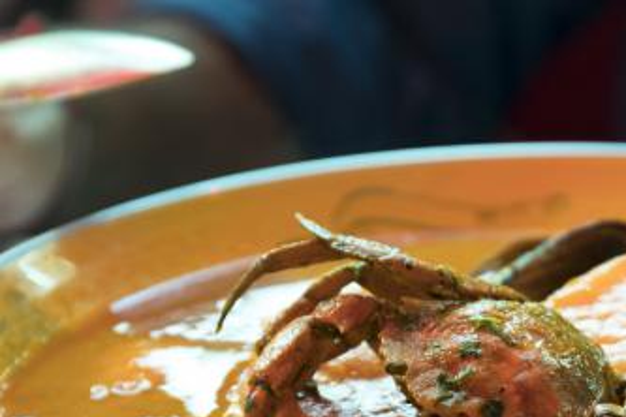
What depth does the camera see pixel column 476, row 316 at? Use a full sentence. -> The image puts pixel column 476, row 316 at a depth of 0.538 m.
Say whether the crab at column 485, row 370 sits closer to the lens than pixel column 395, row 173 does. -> yes
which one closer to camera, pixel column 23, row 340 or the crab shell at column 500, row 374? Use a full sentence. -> Looking at pixel column 23, row 340 and the crab shell at column 500, row 374, what sits nearer the lens is the crab shell at column 500, row 374.
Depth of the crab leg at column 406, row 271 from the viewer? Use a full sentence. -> The crab leg at column 406, row 271 appears at a camera distance of 0.549 m.
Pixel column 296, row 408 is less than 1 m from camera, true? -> yes
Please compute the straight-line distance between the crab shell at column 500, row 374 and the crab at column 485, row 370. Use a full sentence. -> The distance from the crab shell at column 500, row 374 to the crab at column 485, row 370 is 0.003 m.
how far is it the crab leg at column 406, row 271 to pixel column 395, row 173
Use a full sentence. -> The crab leg at column 406, row 271 and pixel column 395, row 173 are 0.198 m apart.
